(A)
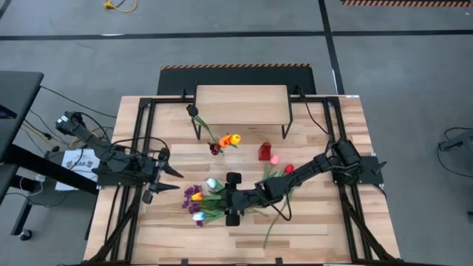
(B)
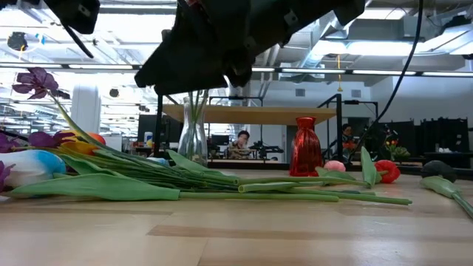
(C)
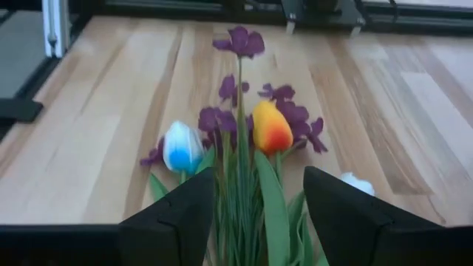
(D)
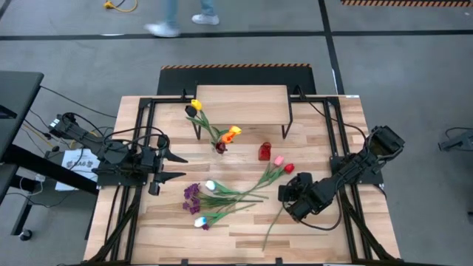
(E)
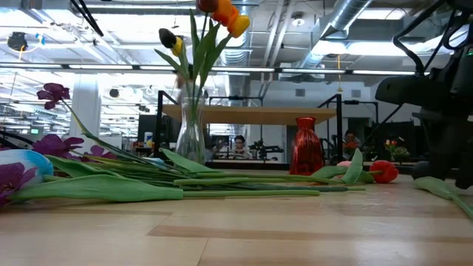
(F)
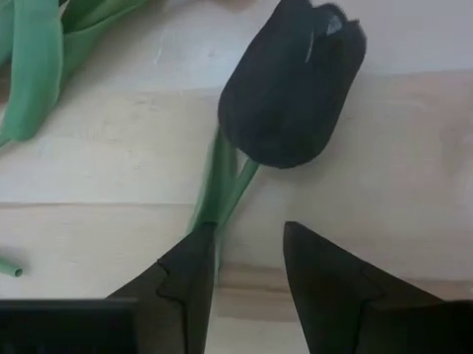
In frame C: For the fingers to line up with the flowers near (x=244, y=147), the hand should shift 0.5 centimetres to the left.
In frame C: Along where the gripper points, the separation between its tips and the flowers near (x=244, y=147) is 7.3 centimetres.
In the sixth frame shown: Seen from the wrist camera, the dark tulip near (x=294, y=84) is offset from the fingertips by 0.9 centimetres to the right.
